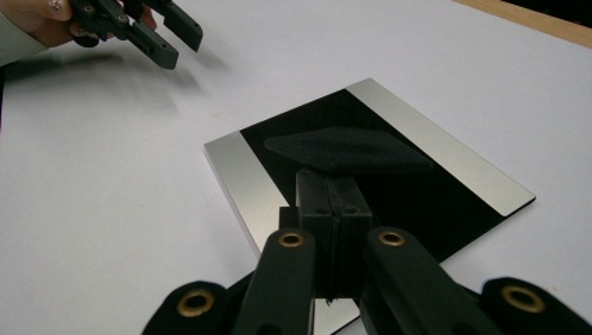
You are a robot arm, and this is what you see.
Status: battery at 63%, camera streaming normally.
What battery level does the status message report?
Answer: 63%
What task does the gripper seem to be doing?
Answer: It seems to be picking up or placing a flat, dark, pointed piece over a flat square panel.
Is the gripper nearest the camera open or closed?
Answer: Closed, or nearly so
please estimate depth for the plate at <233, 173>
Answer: approx. 21.4cm
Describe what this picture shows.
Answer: A black gripper reaches over a flat black and silver square on a white surface, with a dark, flat, pointed piece at its tips and a hand beside another black gripper at the upper left.
